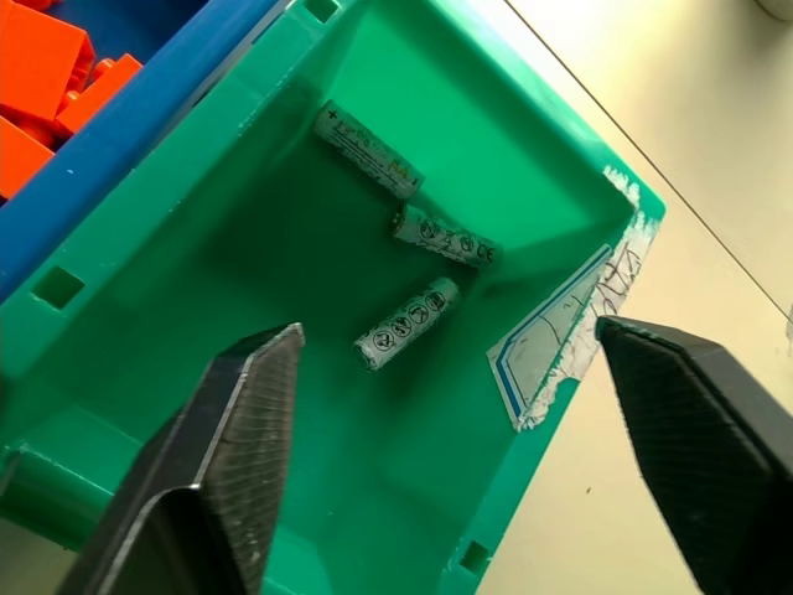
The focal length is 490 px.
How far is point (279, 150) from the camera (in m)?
0.184
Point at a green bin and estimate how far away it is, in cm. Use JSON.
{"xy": [243, 229], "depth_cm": 18.7}
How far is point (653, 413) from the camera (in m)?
0.080
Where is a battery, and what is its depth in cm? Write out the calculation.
Position in the image: (409, 322)
Endpoints: (397, 309), (418, 335)
Size in the image = sqrt((418 - 397)^2 + (335 - 309)^2) = 33 px
Real size ≈ 1.4 cm
Distance = focal length * real size / size in the image = 490 * 1.4 / 33 = 20.8 cm
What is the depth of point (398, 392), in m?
0.209
